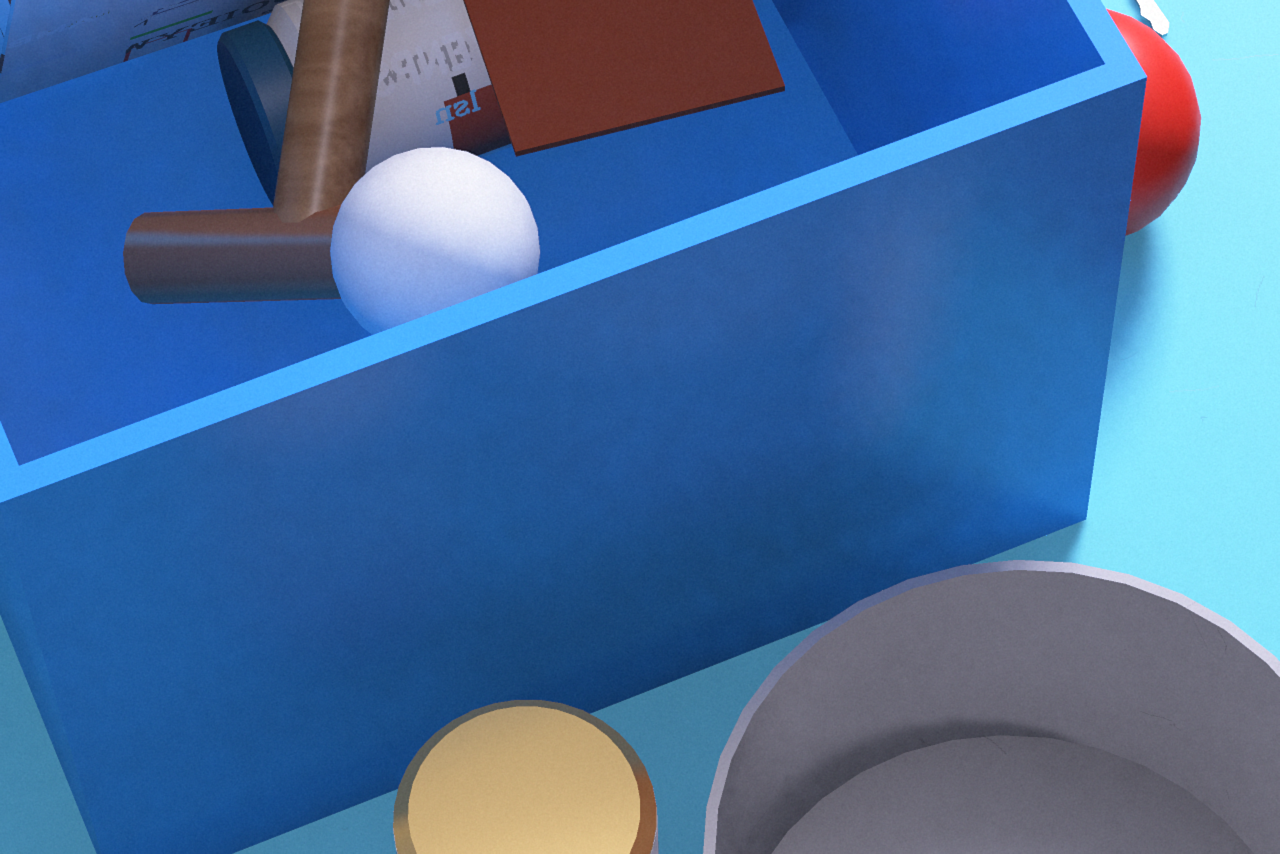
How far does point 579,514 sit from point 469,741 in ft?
0.250

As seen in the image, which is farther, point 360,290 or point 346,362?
point 360,290

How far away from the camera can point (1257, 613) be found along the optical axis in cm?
124.0

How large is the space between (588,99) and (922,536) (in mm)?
160

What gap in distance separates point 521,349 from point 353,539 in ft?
0.251

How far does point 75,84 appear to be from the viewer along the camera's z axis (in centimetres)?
134.1

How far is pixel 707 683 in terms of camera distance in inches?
48.51

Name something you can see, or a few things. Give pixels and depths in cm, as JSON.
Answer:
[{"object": "ball", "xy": [429, 236], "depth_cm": 114.7}]

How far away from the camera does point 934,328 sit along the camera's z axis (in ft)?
3.702

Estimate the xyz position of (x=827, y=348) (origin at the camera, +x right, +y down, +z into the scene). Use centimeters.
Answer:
(4.8, -2.0, 111.4)

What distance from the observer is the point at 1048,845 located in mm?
1199

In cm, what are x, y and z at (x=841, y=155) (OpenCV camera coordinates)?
(6.2, -8.3, 132.2)

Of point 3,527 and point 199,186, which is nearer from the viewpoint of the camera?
point 3,527

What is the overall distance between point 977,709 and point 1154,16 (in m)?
0.260

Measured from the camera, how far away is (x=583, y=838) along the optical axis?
107.3 cm

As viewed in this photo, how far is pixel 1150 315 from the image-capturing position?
129.3 centimetres

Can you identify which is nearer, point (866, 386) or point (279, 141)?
point (866, 386)

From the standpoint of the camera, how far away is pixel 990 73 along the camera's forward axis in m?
1.164
